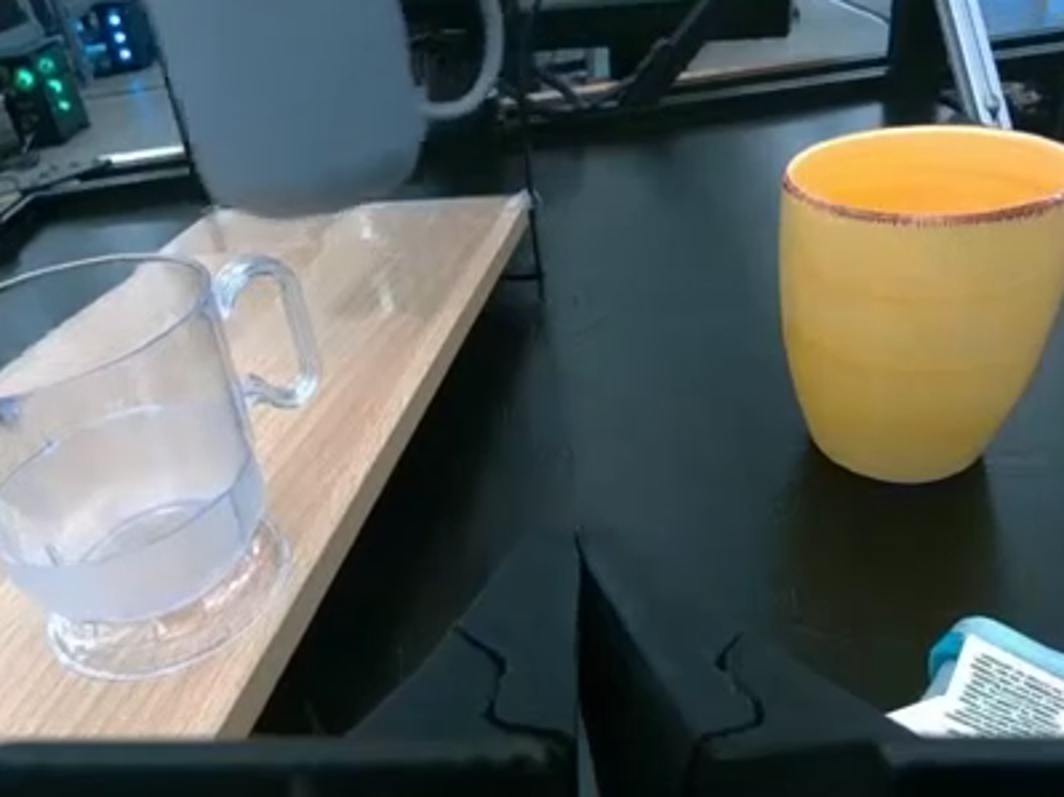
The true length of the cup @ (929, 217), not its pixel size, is 12.3 cm.
